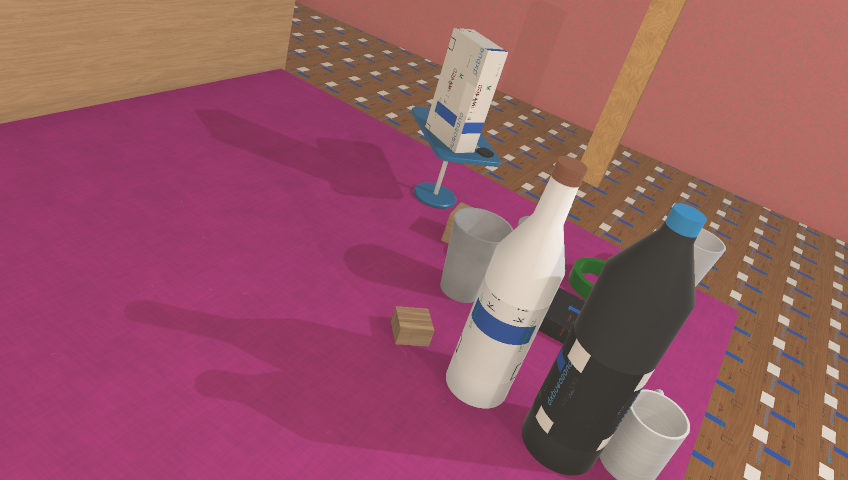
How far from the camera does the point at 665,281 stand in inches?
22.37

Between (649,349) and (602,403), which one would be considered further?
(602,403)

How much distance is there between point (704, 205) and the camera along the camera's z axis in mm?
3145

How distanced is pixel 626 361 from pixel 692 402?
313mm

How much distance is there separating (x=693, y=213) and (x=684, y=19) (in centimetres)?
300.4

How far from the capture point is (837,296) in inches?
106.67

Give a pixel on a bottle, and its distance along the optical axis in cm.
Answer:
(515, 295), 65.5 cm

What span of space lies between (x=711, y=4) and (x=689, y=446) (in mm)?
2897

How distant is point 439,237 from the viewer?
1021mm

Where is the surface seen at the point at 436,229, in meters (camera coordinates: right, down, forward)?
(0.020, -0.017, 1.039)

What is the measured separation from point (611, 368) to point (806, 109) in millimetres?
3066

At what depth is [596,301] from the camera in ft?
2.003

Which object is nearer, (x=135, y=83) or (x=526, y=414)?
(x=526, y=414)

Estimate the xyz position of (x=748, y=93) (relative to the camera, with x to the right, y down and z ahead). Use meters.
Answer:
(1.590, -0.718, 3.175)

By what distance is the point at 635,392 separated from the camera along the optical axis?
63.4 cm

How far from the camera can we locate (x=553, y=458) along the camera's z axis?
68.6 centimetres

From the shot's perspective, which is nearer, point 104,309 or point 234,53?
point 104,309

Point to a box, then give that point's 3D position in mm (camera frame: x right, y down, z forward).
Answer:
(465,89), at (61, -222, 955)

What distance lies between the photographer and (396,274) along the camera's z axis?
2.986 ft
